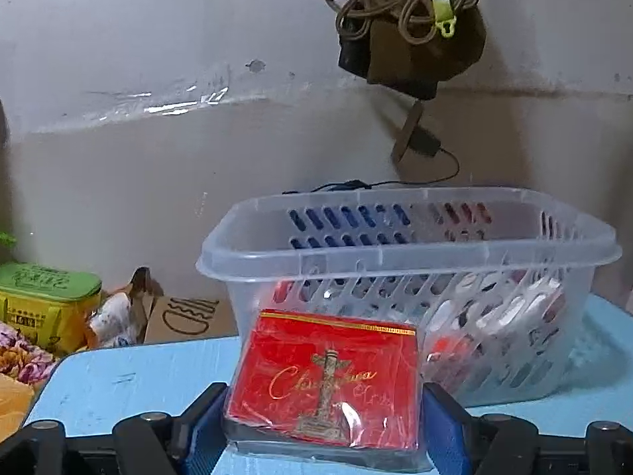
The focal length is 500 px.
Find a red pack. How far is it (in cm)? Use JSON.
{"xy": [328, 383], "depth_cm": 13.5}
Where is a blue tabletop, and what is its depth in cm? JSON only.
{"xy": [138, 381], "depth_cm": 39.6}
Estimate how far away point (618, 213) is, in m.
1.154
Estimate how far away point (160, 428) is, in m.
0.104
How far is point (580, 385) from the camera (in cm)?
34.9
